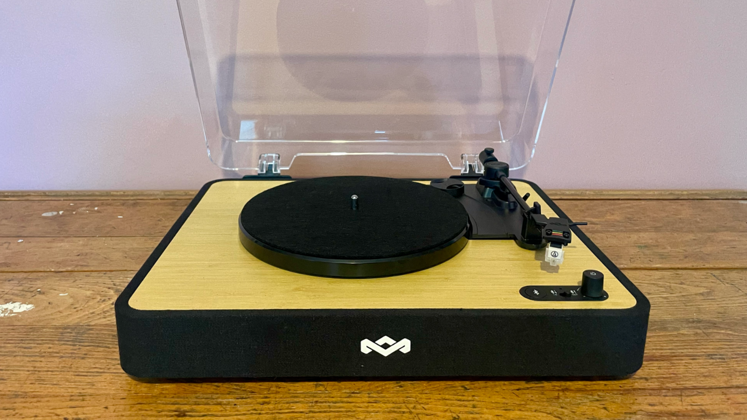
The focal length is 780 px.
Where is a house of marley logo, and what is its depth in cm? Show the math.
Pixel: (384, 341)
Endpoints: (361, 346), (409, 345)
Size in the image = √((409 - 361)² + (346 - 345)²) = 48 px
Physical size ≈ 3.9 cm
Depth = focal length · physical size / size in the image = 780 · 3.9 / 48 = 63.4 cm
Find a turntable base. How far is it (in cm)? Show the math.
Pixel: (369, 314)
Endpoints: (119, 299), (646, 321)
Size in the image = √((646 - 119)² + (321 - 299)²) = 527 px
Physical size ≈ 42.8 cm
Depth = focal length · physical size / size in the image = 780 · 42.8 / 527 = 63.3 cm
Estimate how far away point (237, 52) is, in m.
0.93
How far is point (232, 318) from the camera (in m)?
0.62
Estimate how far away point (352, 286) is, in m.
0.66
